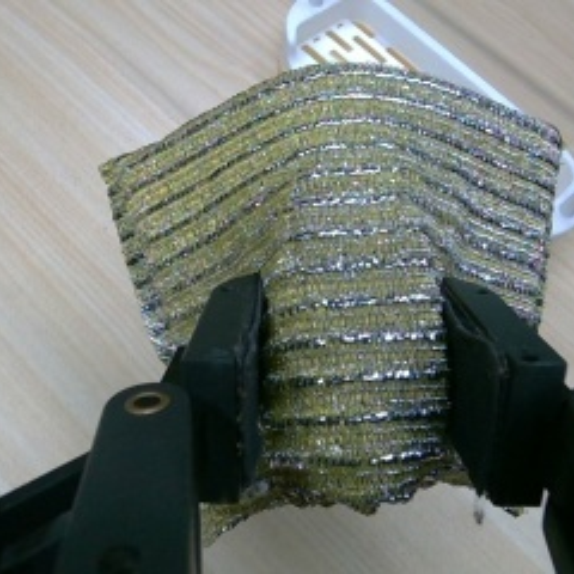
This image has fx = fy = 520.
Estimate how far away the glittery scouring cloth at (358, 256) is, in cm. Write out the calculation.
Physical size ≈ 8.8 cm
Endpoints: (306, 69), (423, 483)
Size in pixels = √((423 − 306)² + (483 − 69)²) = 430 px
Depth = focal length × physical size ÷ size in pixels = 520 × 8.8 ÷ 430 = 10.6 cm
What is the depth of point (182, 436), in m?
0.06
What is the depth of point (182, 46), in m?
0.27
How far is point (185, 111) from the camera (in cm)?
24.9
